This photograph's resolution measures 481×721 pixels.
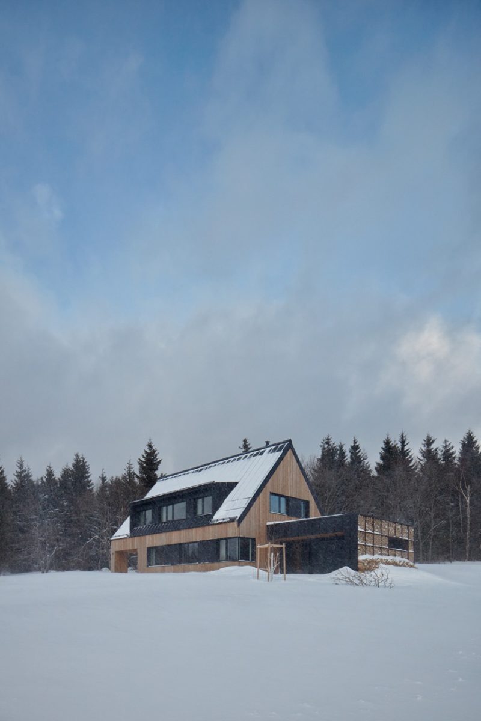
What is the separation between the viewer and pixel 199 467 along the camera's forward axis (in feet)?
140

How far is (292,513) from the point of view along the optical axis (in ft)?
114

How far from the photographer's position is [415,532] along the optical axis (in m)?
51.7

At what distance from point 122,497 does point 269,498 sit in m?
26.0

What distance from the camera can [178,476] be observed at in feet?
146

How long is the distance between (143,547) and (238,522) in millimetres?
11426

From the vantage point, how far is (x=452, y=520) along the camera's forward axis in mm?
53125

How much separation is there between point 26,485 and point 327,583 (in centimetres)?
5059

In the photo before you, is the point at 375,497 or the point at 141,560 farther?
the point at 375,497

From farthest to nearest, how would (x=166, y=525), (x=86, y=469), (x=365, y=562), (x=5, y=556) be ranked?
(x=86, y=469), (x=5, y=556), (x=166, y=525), (x=365, y=562)

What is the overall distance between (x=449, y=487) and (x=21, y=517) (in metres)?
42.2

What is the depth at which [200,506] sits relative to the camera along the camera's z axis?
118 feet

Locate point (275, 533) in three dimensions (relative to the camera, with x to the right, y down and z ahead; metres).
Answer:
(1.84, 9.22, 31.39)

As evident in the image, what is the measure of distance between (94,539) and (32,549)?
568 cm

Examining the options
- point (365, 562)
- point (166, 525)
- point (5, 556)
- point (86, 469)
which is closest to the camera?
point (365, 562)

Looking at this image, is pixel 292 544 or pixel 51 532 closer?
pixel 292 544

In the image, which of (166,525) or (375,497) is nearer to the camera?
(166,525)

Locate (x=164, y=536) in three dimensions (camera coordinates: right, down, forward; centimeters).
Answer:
(-479, 1111, 3719)

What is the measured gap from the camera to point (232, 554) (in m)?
31.1

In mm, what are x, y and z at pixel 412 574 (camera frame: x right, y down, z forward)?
(7889, 9789, 27047)

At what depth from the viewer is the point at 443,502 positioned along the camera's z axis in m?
54.3

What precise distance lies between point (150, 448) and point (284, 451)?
30.0m

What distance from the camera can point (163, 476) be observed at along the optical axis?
46.8m
